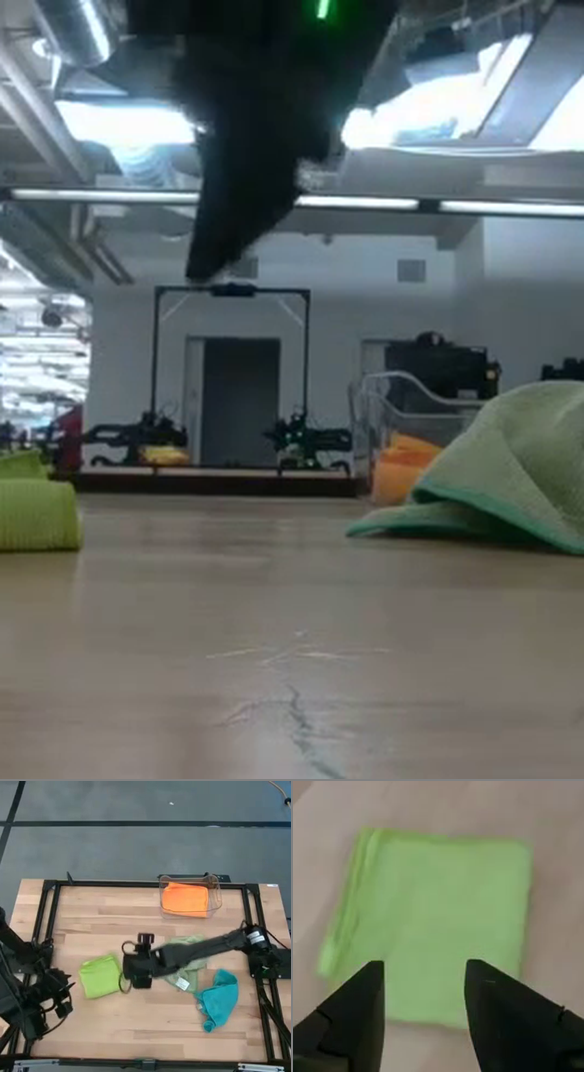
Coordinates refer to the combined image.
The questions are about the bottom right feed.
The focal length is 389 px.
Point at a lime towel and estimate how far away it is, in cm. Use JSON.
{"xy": [434, 921], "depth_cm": 31.8}
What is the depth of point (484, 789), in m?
0.35
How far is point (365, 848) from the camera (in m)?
0.34
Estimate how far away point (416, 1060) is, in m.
0.28
